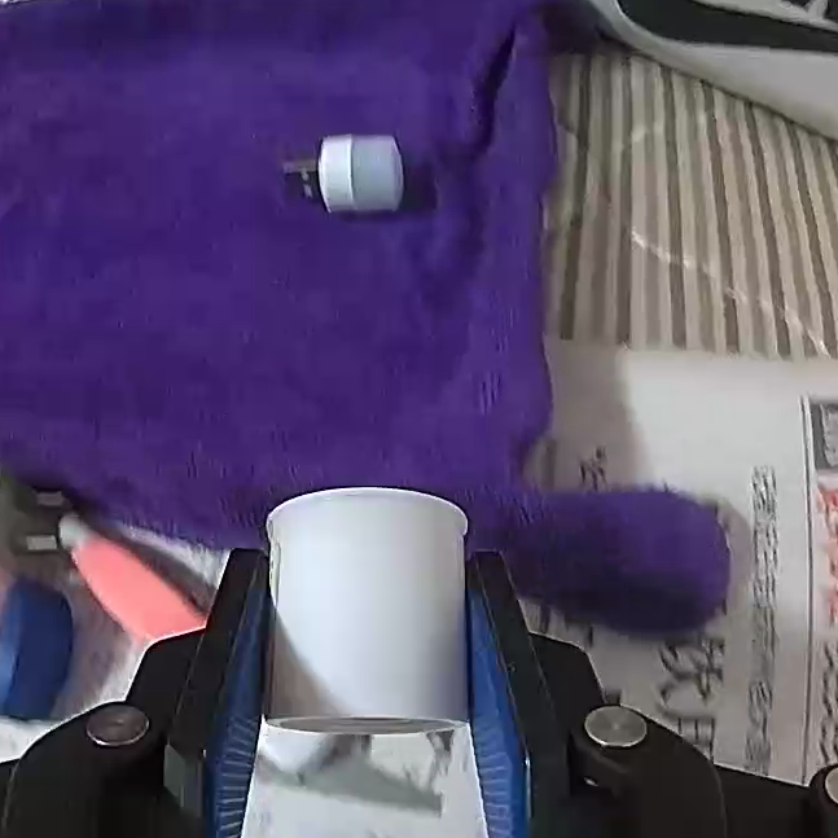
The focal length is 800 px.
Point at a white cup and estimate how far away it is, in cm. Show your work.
Position in the image: (368, 569)
Endpoints: (367, 488), (367, 733)
Span in pixels = 733 - 488 = 245 px
Actual span ≈ 3.3 cm
Depth = focal length × actual span / span in pixels = 800 × 3.3 / 245 = 10.8 cm
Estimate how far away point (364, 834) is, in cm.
15.1
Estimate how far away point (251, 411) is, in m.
0.210
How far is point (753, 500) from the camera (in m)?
0.175
